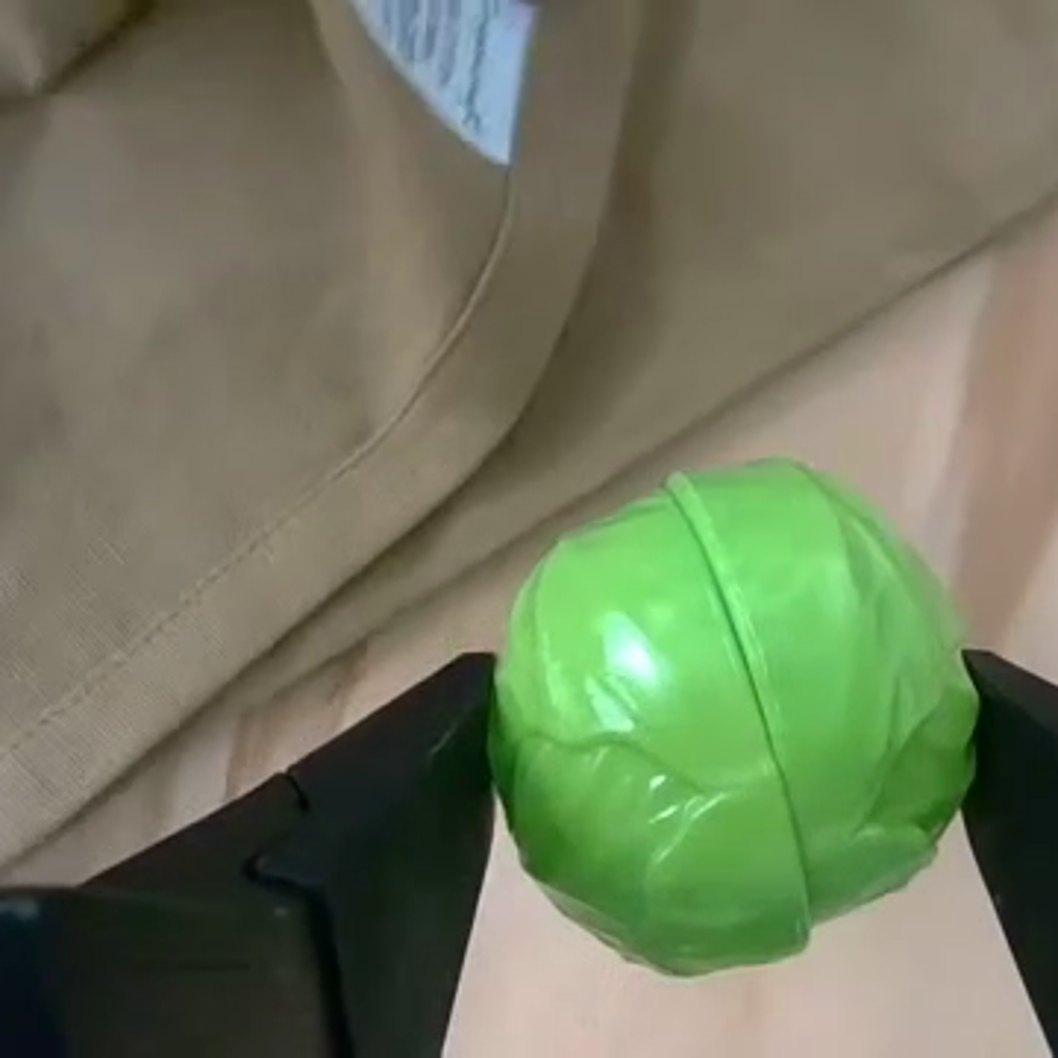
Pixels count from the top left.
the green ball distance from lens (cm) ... 8.6
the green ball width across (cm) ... 5.0
